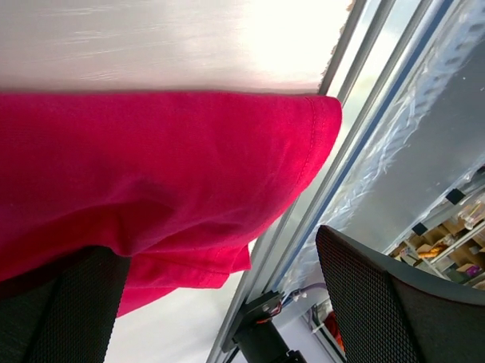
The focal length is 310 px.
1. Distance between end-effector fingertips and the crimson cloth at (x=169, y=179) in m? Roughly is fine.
Around 0.05 metres.
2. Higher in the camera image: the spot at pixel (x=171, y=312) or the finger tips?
The finger tips.
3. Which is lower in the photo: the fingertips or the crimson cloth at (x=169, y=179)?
The fingertips.
